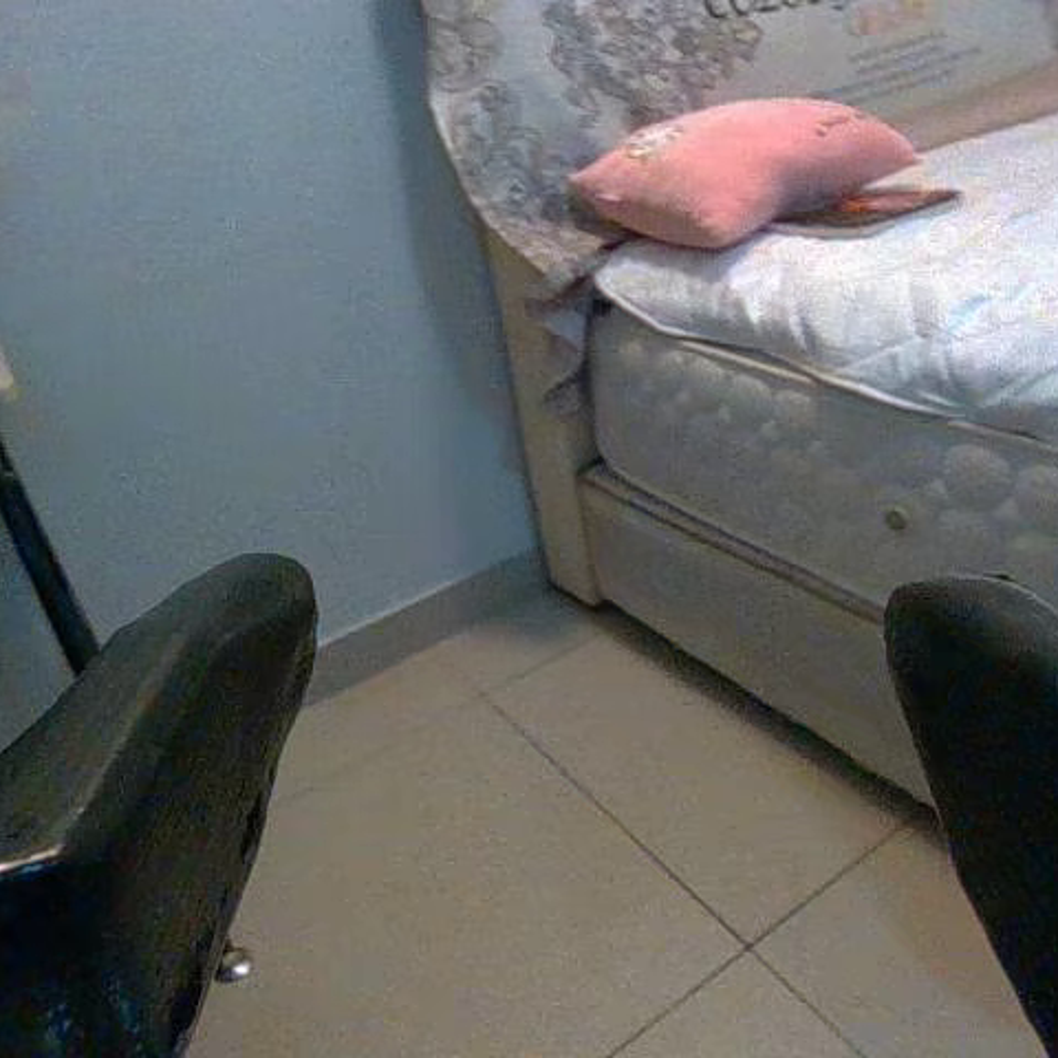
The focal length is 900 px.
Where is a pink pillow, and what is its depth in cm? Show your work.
Pixel: (704, 177)
Opposite edges: (609, 217), (864, 115)
Apparent size = √((864 - 609)² + (217 - 115)²) = 275 px
True size ≈ 33.9 cm
Distance = focal length × true size / apparent size = 900 × 33.9 / 275 = 110.9 cm
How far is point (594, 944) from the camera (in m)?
0.947
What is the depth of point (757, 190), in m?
1.017
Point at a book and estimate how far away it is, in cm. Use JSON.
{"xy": [860, 214], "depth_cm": 103.0}
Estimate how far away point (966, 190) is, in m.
1.078
